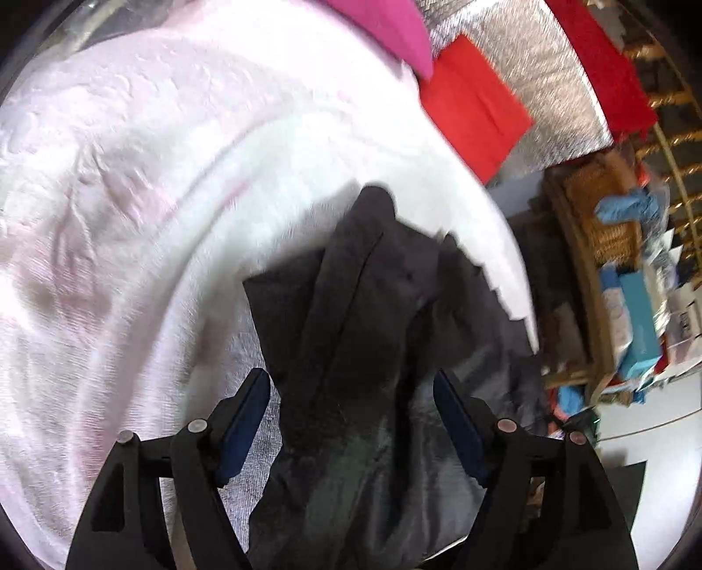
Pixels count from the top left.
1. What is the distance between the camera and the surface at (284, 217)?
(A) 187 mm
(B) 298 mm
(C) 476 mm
A
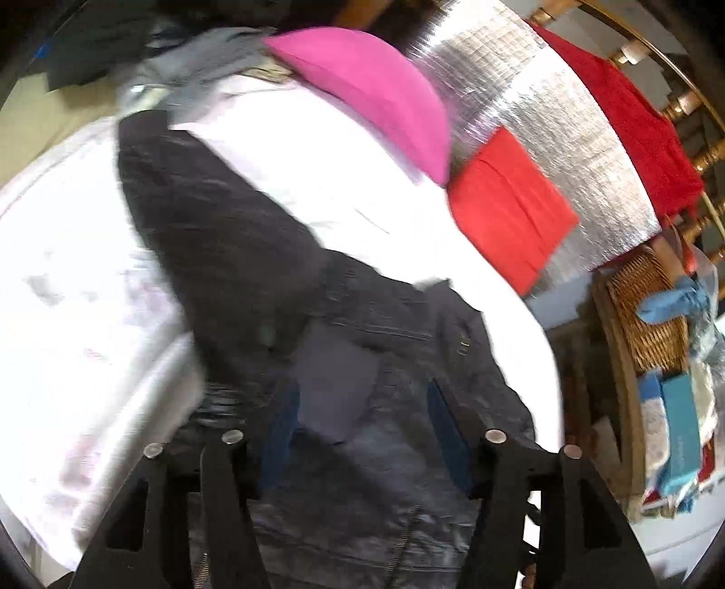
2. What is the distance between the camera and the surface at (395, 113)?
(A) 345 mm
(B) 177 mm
A
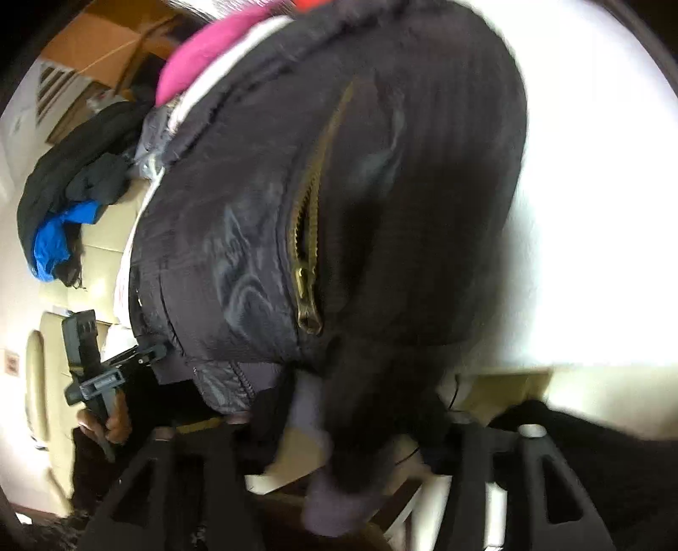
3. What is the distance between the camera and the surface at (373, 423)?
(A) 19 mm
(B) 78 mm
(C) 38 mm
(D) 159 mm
B
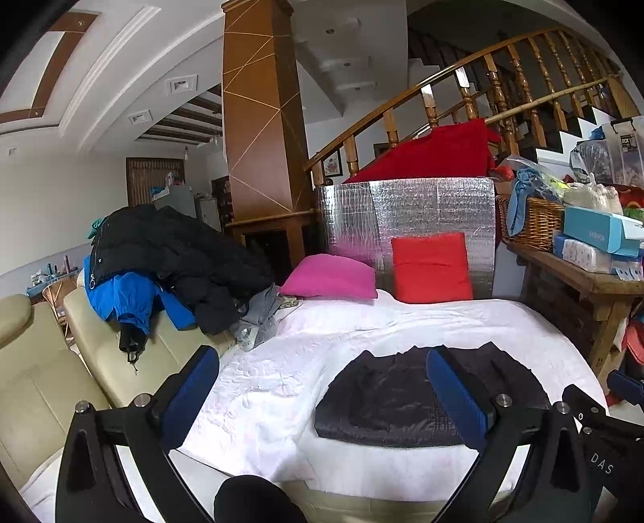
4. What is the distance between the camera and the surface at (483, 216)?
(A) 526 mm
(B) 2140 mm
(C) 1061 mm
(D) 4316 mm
C
